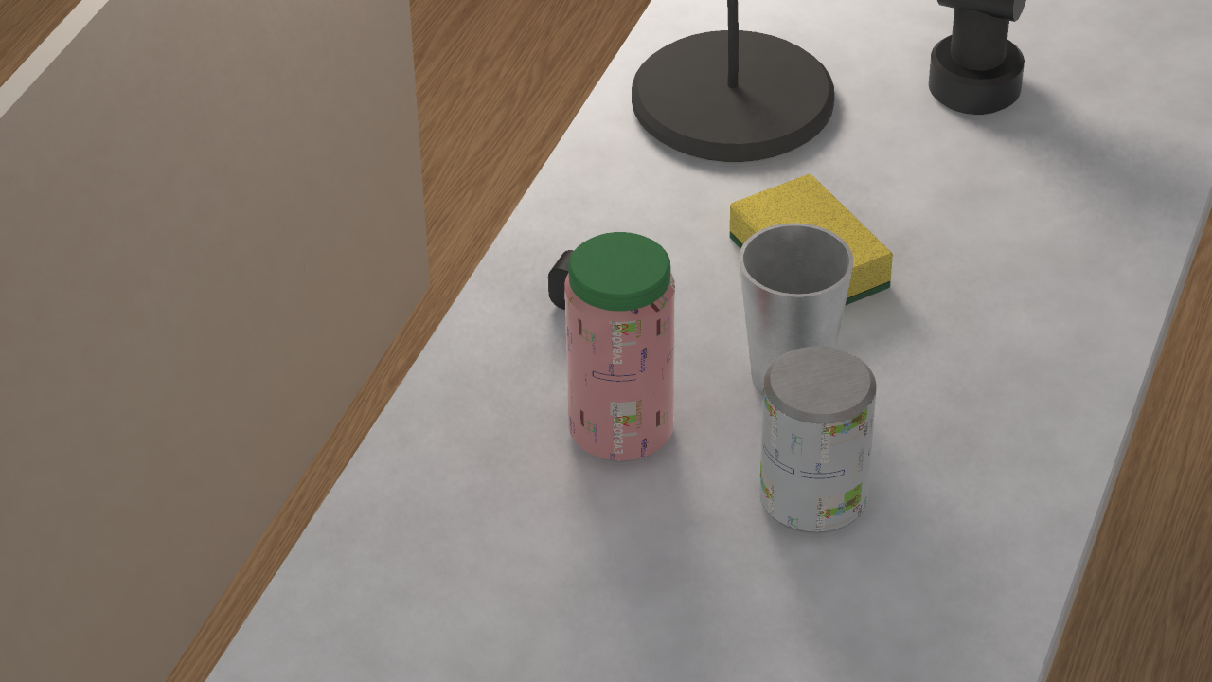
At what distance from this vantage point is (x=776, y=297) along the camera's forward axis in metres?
1.811

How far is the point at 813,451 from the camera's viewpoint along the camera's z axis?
1.739 metres

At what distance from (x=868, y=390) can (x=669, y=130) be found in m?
0.432

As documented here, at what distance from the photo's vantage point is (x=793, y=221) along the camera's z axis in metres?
1.989

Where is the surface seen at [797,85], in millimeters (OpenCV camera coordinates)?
(155, -206, 2142)

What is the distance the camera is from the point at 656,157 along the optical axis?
82.79 inches

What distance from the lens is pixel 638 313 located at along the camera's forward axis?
69.16 inches

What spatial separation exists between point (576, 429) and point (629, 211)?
26.7cm

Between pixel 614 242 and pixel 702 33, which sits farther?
pixel 702 33

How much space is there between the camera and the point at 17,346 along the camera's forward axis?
209.1 centimetres

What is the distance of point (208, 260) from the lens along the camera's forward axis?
238.4 centimetres

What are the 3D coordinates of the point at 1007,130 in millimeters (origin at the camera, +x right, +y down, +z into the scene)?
(321, -168, 2124)

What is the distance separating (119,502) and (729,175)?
2.094 feet

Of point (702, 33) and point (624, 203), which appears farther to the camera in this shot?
point (702, 33)

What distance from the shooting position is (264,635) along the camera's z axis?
5.681ft

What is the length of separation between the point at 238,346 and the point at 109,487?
23.8 cm

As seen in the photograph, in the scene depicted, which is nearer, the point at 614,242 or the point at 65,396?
the point at 614,242
